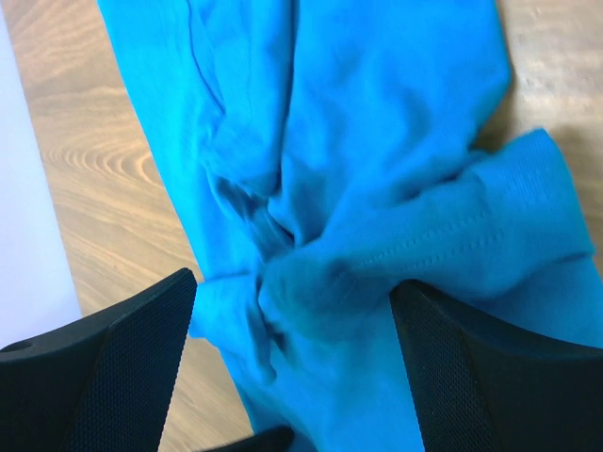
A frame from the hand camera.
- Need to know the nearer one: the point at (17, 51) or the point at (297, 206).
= point at (297, 206)
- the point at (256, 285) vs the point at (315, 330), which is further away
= point at (256, 285)
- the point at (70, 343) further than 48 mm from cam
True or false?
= True
